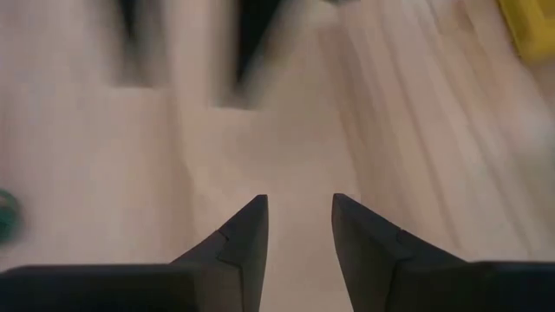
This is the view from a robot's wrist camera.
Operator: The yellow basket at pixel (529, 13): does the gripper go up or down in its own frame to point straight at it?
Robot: In the gripper's frame, the vertical direction toward the yellow basket at pixel (529, 13) is up.
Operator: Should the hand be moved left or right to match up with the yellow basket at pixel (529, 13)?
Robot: Horizontally, the yellow basket at pixel (529, 13) is offset from the gripper to the right.
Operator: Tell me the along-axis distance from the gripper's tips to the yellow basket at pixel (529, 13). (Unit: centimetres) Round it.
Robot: Only counting the approach direction, the yellow basket at pixel (529, 13) is forward of the fingertip plane by 11 centimetres.
